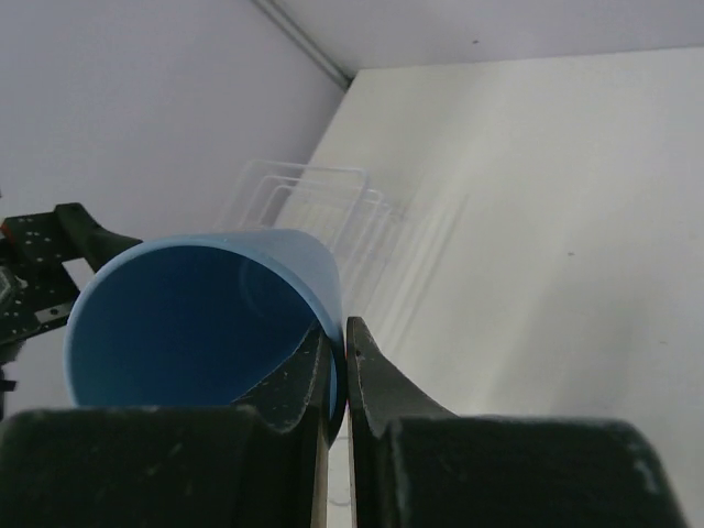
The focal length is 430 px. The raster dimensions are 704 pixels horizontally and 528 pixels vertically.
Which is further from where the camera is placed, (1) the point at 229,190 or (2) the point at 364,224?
(1) the point at 229,190

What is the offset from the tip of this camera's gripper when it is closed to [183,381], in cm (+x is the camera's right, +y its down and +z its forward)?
(-6.4, 2.5, 2.3)

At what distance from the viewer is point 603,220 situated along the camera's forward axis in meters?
0.421

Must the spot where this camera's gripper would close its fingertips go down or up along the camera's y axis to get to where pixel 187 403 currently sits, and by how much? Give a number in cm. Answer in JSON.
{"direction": "down", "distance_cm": 3.3}

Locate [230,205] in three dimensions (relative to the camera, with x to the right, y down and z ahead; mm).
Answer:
(-231, -119, 818)

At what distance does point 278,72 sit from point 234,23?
10.9 centimetres

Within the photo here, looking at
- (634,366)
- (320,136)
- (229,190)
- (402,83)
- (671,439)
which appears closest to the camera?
(671,439)

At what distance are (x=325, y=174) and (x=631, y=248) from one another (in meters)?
0.510

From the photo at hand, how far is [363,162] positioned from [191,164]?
0.305 m

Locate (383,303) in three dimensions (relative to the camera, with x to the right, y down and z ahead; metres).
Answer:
(0.041, 0.046, 0.567)

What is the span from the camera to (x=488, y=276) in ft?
1.575

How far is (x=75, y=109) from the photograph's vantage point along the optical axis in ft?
2.076

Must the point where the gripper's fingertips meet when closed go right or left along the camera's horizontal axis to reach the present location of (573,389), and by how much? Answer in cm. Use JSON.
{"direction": "right", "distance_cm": 20.1}

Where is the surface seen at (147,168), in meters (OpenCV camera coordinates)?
(-0.342, -0.165, 0.717)

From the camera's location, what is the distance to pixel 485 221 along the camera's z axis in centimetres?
51.1

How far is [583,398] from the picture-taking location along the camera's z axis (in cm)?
37.3

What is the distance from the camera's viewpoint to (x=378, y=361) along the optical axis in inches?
4.03

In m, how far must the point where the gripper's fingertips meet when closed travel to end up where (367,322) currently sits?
0.426

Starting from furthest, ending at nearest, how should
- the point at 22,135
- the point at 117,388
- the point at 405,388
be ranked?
the point at 22,135 > the point at 117,388 > the point at 405,388

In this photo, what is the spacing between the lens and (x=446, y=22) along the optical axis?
0.577 m

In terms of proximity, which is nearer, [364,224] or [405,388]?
[405,388]

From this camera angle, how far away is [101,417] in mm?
34

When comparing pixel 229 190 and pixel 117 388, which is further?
pixel 229 190

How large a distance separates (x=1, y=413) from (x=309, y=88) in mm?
705

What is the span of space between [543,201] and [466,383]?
21.4cm

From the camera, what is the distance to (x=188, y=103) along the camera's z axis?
28.50 inches

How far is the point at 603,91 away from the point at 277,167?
57.2cm
